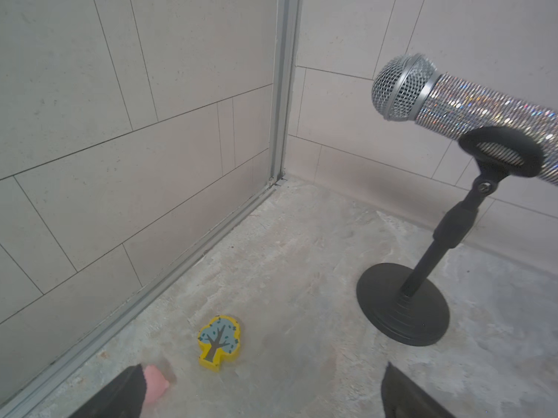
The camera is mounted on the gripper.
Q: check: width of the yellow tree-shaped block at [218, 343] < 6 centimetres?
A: Yes.
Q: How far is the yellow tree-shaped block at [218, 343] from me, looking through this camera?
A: 27.1 centimetres.
